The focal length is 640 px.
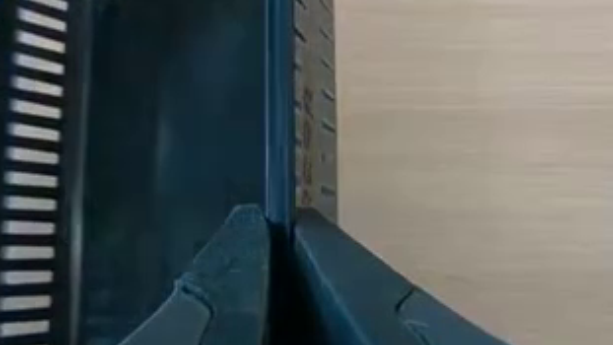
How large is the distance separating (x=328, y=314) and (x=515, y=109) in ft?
0.468

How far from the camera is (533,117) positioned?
0.200 metres

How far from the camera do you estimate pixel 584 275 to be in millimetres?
184

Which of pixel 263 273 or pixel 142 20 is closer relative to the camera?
pixel 263 273

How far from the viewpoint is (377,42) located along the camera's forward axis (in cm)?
20.7

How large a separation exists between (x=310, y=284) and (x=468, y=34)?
0.145 meters

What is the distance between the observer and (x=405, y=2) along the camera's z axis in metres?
0.210

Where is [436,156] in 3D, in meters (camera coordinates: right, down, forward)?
(0.038, -0.005, 0.196)

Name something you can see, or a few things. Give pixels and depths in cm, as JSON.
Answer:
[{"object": "black basket", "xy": [87, 105], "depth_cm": 21.2}, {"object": "light board", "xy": [580, 64], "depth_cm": 20.4}]

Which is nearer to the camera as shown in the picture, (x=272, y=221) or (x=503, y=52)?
(x=272, y=221)

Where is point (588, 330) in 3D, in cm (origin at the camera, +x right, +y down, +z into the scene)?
(7.2, 4.1, 17.9)

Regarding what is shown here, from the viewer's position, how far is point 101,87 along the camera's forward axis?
0.211 meters

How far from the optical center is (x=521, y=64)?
0.205m

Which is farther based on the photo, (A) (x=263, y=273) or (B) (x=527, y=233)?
(B) (x=527, y=233)

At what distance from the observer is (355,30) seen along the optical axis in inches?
8.21

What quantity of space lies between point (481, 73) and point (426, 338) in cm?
14.9

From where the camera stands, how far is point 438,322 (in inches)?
2.94

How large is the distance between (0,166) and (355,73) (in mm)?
116
